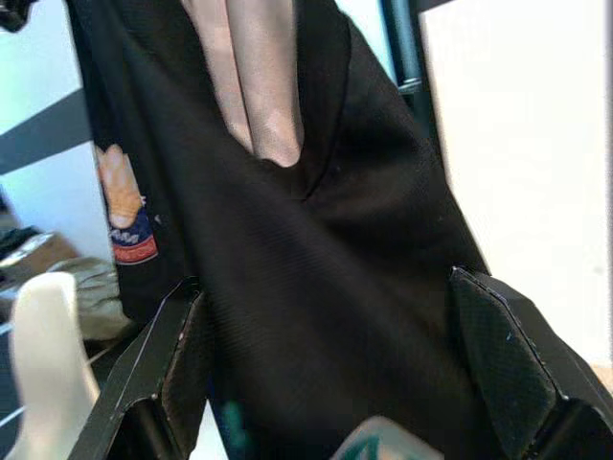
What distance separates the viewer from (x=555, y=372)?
68mm

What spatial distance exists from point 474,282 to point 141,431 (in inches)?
3.10

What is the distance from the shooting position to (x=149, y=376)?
2.75 inches

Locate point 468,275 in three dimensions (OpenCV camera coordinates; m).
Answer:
(0.041, 0.013, 0.097)

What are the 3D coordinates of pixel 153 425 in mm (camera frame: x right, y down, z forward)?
(-27, 36, 68)

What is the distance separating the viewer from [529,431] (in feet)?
0.233

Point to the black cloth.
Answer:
(335,239)

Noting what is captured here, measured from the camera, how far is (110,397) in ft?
0.227

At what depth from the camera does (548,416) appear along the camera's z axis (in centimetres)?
6.7

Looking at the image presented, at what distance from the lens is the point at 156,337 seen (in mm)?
77

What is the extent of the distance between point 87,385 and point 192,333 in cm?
74.8

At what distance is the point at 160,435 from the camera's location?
0.069 meters

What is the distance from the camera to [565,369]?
69 millimetres

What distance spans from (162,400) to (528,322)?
0.239 feet
